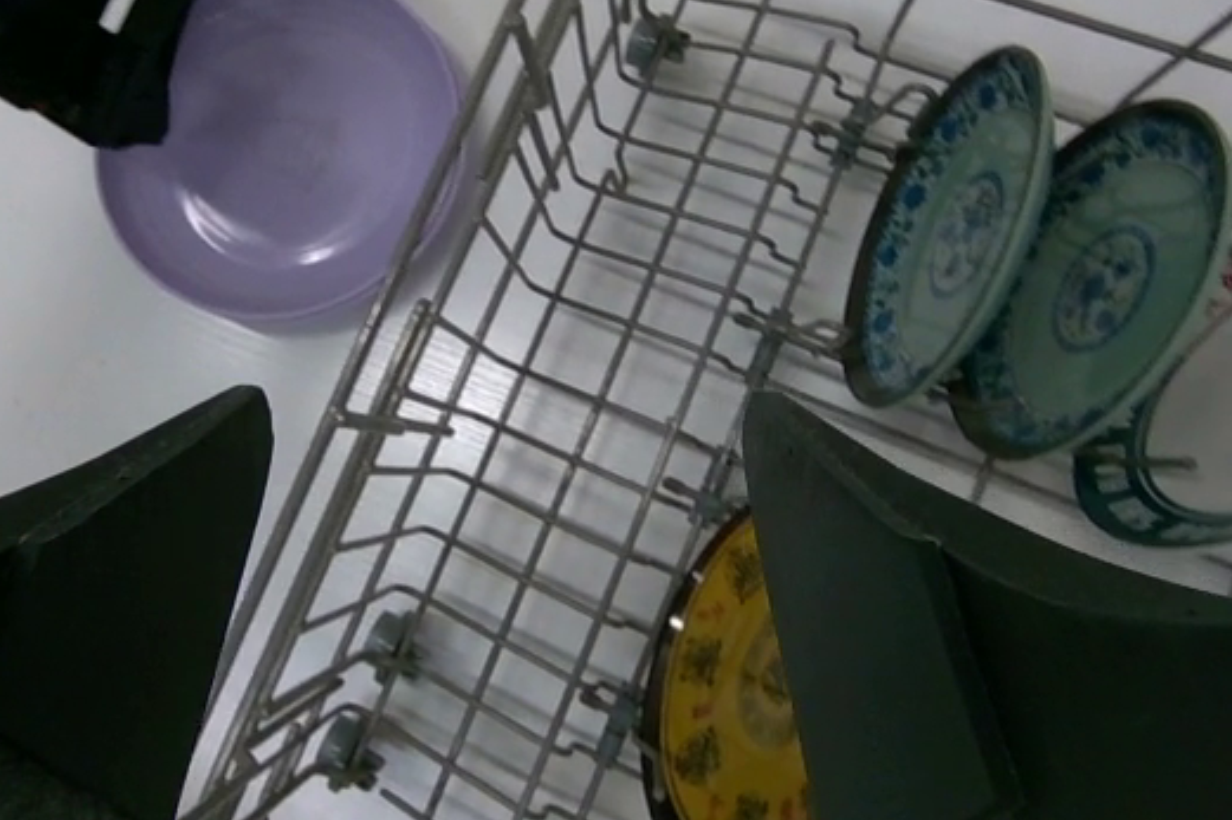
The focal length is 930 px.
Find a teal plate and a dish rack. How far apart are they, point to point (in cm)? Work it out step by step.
Teal plate: at (951, 228), depth ~ 38.8 cm
Dish rack: at (715, 55), depth ~ 49.9 cm
Difference in the image plane ~ 12.7 cm
Depth difference = 49.9 - 38.8 = 11.1 cm
Total distance = sqrt(difference in the image plane**2 + depth difference**2) = sqrt(12.7**2 + 11.1**2) = 16.9 cm
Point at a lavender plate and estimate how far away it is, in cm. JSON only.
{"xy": [315, 95], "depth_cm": 51.8}
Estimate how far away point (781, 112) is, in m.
0.486
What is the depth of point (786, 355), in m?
0.455
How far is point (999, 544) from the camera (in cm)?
8.4
